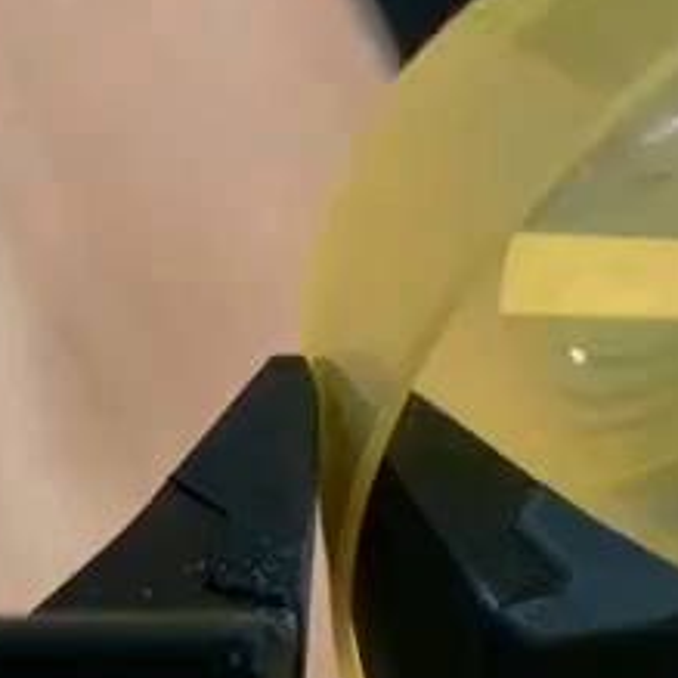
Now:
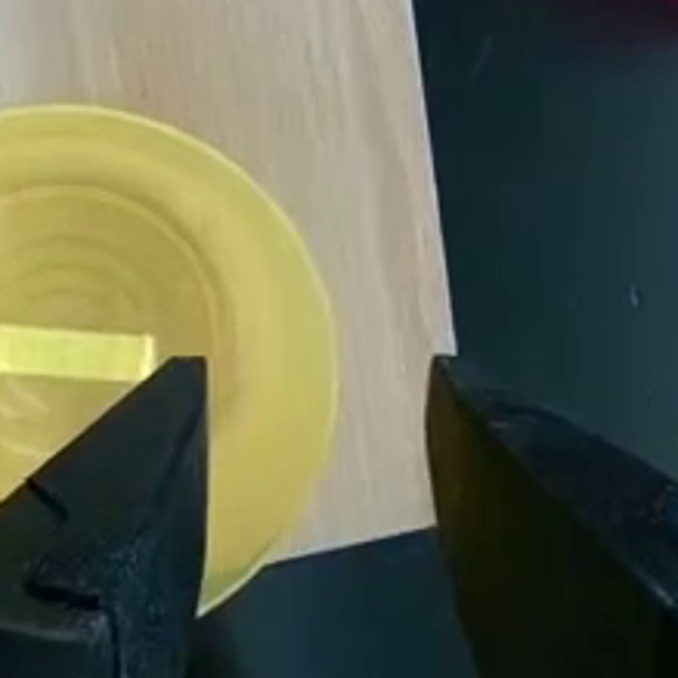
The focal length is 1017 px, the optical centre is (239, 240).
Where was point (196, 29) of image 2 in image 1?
[225, 296]
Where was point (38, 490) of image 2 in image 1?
on the gripper
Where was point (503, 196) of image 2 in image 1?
hidden
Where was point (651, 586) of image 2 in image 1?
on the gripper
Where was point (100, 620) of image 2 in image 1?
on the gripper
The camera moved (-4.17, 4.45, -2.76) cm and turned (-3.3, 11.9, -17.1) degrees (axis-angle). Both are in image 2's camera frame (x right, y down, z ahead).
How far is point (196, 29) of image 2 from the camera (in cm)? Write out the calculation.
Same point in image 1: (225, 296)
Lens distortion: small
With the camera's turn undone = (225, 296) rotated by (3.3, -11.9, 17.1) degrees = (6, 200)
Shift in x = 6 - 196 = -190 px
Pixels from centre = 6 - 239 = -233 px
Depth = (focal length * move right - pixels from centre * move ahead) / shift = (1017 * (-4.17) - (-233) * (-2.76)) / (-190) = (-4240.89 - 643.08) / (-190) = -4883.97 / (-190) = 25.7 cm
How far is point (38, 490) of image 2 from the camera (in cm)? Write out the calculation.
Same point in image 1: it moves with the camera, so can't triangulate
Depth by eye: about 7.5 cm
